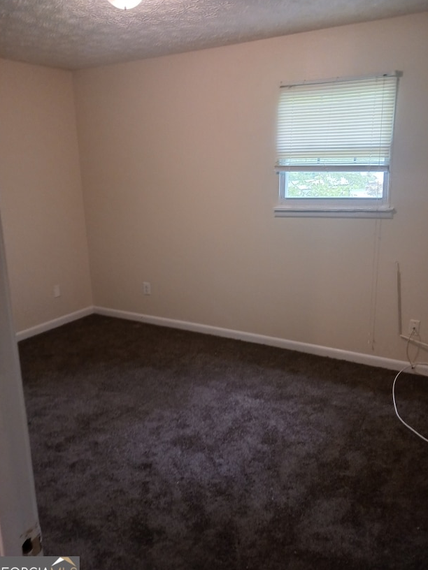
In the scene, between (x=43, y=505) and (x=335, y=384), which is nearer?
(x=43, y=505)

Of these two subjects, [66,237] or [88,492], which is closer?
[88,492]

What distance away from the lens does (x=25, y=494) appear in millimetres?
673

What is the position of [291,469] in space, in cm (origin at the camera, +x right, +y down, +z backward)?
(40, 95, -224)

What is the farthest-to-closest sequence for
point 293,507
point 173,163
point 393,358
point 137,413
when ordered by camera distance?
1. point 173,163
2. point 393,358
3. point 137,413
4. point 293,507

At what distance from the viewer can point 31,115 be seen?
12.9 ft

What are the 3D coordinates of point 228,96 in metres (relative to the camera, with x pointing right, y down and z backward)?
(0.12, -1.52, -3.53)

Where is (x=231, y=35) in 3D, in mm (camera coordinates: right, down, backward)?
(125, -1815, -3183)

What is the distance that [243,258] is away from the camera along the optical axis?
149 inches

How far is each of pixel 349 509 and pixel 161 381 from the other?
162cm

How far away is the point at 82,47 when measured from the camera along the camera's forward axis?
338 centimetres

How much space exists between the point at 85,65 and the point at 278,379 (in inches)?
129

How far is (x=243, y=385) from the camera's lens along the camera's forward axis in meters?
3.13

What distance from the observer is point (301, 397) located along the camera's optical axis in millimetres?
2938

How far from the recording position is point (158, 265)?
426 centimetres

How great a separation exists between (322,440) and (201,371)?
45.6 inches

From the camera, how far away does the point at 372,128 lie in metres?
3.04

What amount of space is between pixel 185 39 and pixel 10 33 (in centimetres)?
121

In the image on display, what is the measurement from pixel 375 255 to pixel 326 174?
28.0 inches

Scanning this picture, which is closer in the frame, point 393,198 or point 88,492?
point 88,492

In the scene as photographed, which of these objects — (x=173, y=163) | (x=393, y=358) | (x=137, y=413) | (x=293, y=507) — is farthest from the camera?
(x=173, y=163)

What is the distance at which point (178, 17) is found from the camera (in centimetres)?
273

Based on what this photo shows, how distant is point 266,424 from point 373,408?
0.73m
